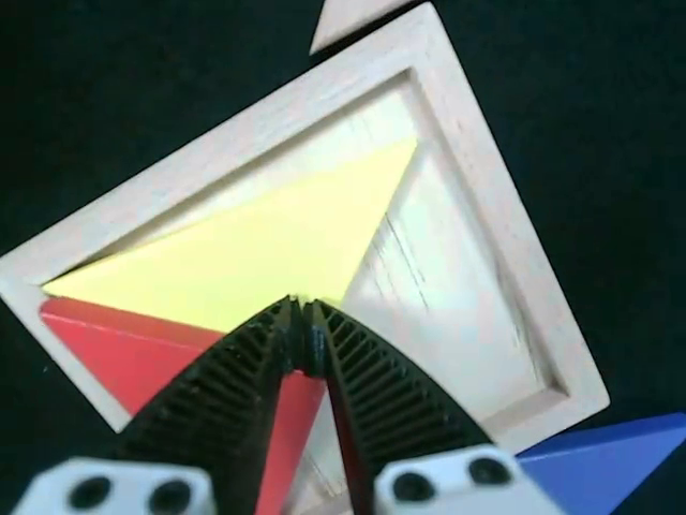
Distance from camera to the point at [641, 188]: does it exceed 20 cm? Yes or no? no
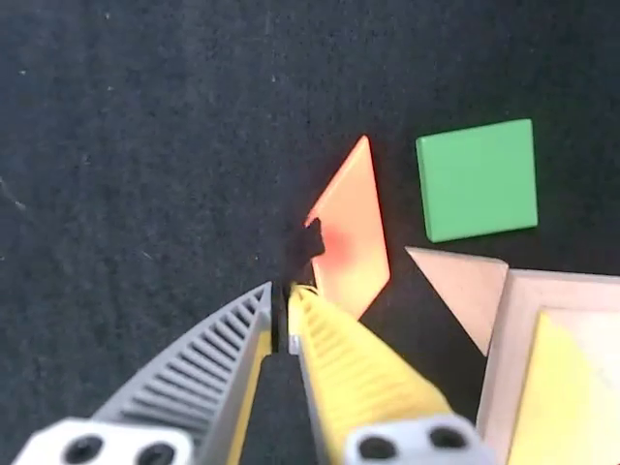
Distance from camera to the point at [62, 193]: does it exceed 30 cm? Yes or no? no
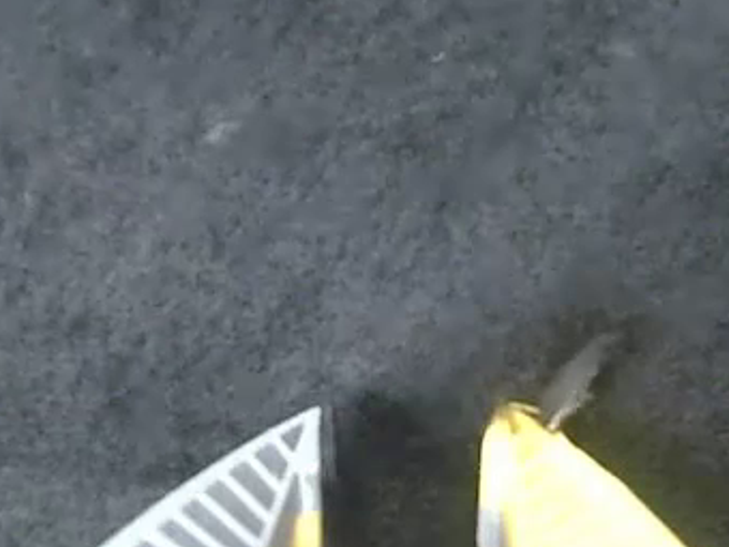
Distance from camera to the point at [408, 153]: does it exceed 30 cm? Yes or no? no
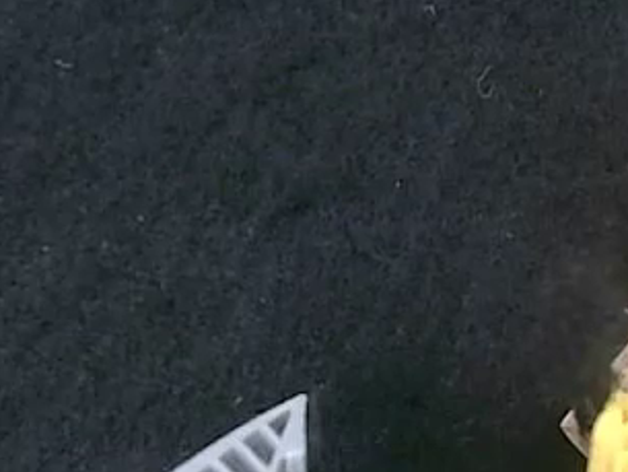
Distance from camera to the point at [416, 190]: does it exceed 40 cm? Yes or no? no
